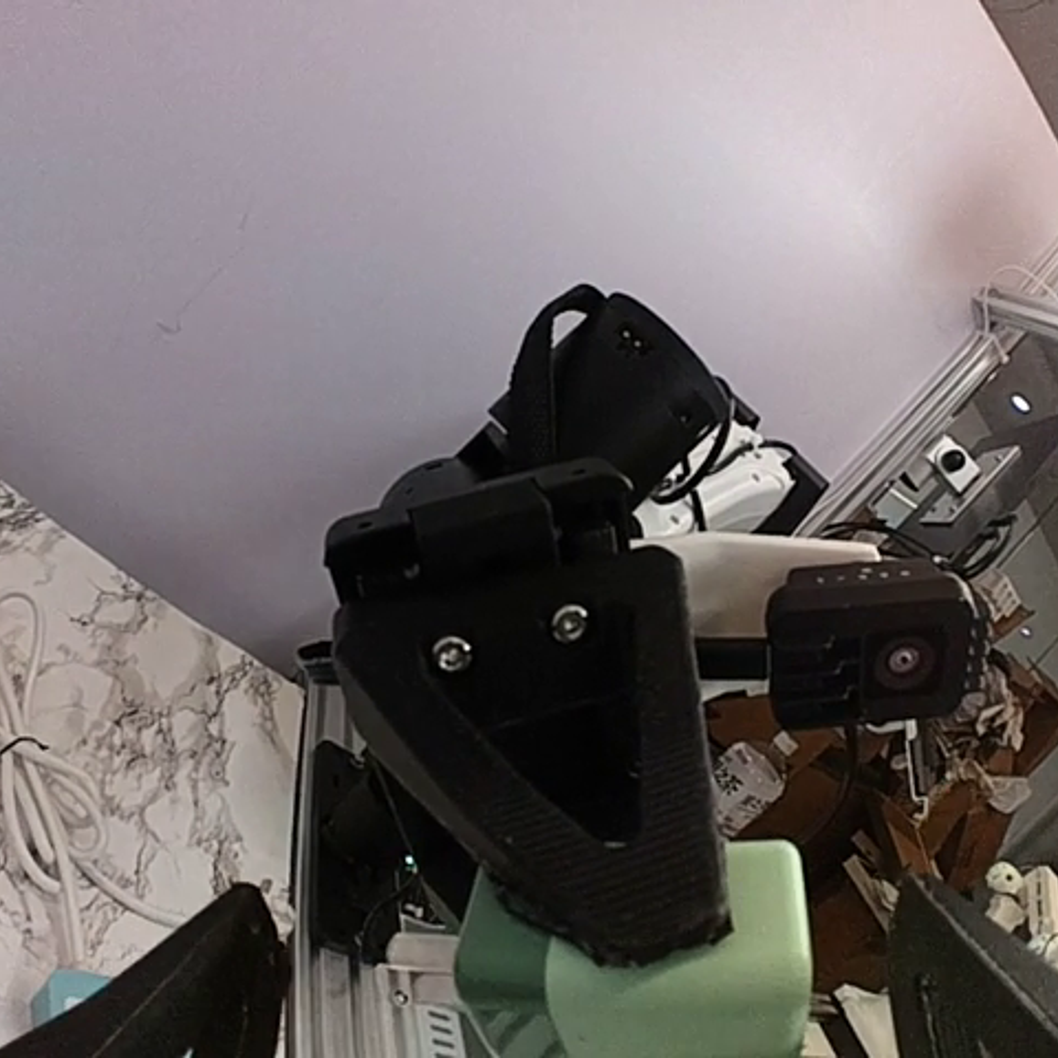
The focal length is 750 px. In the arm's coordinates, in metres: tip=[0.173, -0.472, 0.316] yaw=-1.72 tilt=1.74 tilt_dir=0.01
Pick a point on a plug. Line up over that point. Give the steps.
Plug: pixel (677, 970)
Going straight down, the gripper lands at: (583, 932)
Offset right in the picture ≈ 0.003 m
Offset up in the picture ≈ -0.016 m
Picture right, in the arm's axes = (cos(yaw), sin(yaw)) = (cos(-1.72), sin(-1.72)) = (-0.149, -0.989)
Picture up, in the arm's axes = (-sin(yaw), cos(yaw)) = (0.989, -0.149)
Move = offset right × picture right + offset up × picture up = 0.003 × (-0.149, -0.989) + (-0.016) × (0.989, -0.149) = (-0.016, -0.001) m
New position = tip + move = (0.173, -0.472) + (-0.016, -0.001) = (0.157, -0.473) m
Length of the move = √((-0.016)² + (-0.001)²) = 0.016 m
Lined up before moving (within 0.02 m)? 0.016 < 0.02, so yes
